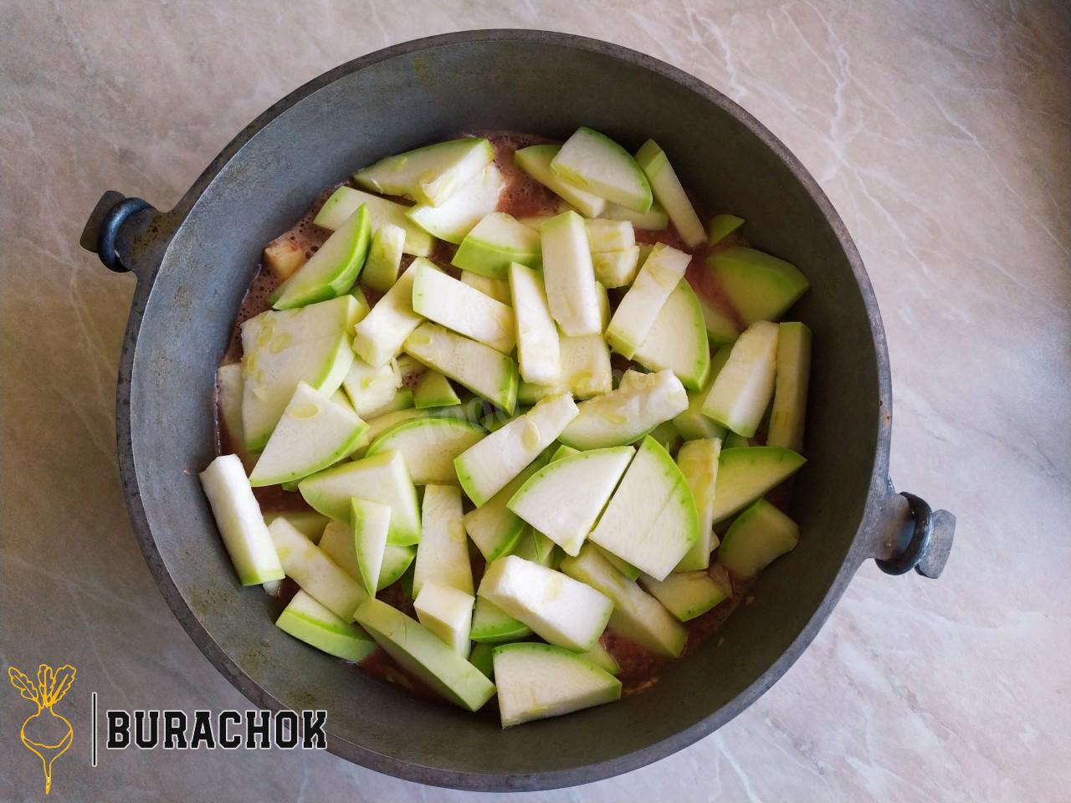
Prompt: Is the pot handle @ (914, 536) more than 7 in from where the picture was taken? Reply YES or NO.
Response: YES

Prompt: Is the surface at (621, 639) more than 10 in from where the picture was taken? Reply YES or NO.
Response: YES

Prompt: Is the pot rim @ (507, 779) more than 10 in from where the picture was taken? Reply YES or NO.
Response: YES

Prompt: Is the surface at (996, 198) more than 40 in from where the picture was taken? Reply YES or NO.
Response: NO

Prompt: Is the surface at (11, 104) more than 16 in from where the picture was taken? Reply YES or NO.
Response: YES

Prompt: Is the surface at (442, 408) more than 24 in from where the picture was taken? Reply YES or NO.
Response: NO

